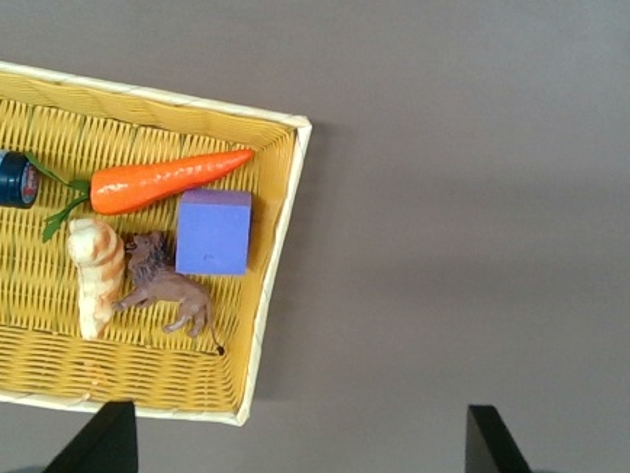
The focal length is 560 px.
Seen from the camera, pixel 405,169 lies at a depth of 21.3 in.
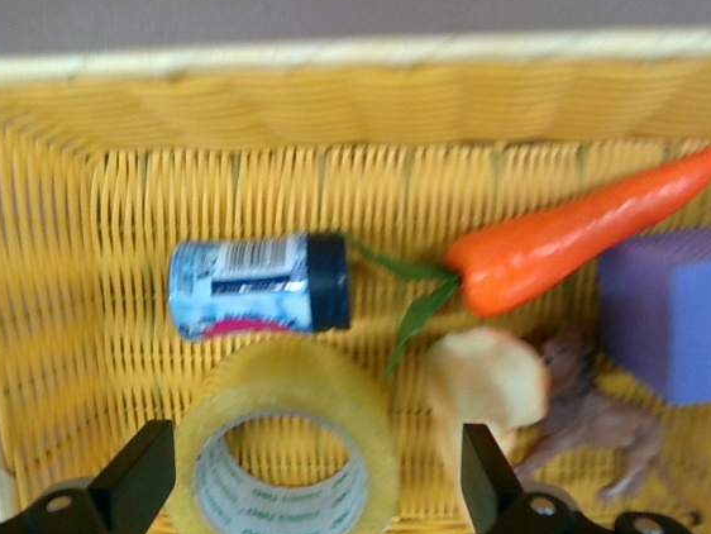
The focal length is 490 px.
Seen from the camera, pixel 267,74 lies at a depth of 7.1 in.
